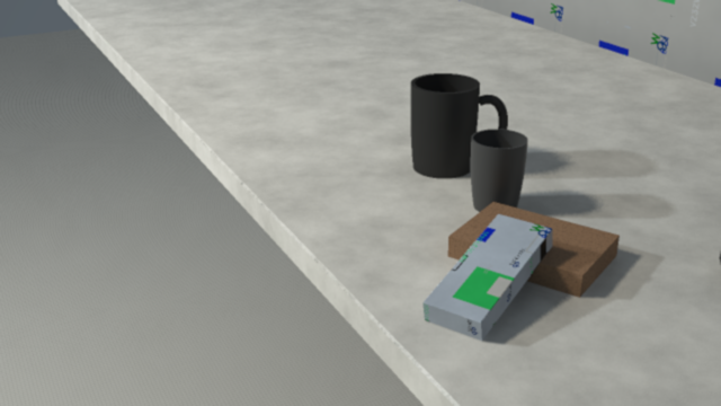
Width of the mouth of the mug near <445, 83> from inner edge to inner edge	63 mm
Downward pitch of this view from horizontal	25°
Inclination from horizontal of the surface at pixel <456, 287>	12°
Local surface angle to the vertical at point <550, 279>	0°
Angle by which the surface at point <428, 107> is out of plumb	0°
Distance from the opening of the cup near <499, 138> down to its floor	67 mm
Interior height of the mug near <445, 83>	87 mm
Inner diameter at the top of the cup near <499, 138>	49 mm
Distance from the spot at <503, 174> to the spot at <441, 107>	108 mm
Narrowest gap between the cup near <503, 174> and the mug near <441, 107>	46 mm
